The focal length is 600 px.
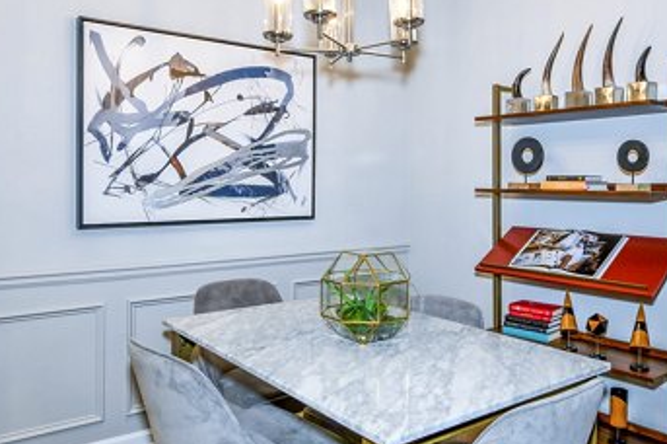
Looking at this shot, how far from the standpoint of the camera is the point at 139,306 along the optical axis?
2.87 metres

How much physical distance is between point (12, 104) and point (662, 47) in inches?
108

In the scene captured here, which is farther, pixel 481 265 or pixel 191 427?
pixel 481 265

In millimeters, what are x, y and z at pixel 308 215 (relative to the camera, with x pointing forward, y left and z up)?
(3329, 133, 42)

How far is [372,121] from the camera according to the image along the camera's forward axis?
357 cm

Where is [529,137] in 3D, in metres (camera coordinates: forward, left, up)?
(3.00, -1.01, 0.44)

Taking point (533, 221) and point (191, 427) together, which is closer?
point (191, 427)

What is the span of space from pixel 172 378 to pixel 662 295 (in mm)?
2035

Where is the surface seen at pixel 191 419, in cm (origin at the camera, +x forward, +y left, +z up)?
(158, 36, -50)

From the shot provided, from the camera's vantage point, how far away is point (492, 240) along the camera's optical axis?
3173mm

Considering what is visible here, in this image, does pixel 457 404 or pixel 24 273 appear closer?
pixel 457 404

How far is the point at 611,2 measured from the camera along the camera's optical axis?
2.64 m

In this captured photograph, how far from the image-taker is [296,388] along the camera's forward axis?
5.04 feet

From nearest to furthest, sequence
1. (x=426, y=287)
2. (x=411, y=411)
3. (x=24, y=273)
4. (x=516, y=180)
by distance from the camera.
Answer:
(x=411, y=411), (x=24, y=273), (x=516, y=180), (x=426, y=287)

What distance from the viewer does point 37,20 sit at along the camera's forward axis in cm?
254

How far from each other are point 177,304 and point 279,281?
1.82 ft

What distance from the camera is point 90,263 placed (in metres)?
2.74

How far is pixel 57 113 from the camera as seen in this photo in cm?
262

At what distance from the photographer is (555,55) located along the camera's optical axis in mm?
2832

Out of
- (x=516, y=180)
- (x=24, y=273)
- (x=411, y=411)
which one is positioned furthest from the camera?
(x=516, y=180)

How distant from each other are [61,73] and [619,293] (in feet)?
8.21

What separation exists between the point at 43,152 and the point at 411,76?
6.93 ft

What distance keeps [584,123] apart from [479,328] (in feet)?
3.88
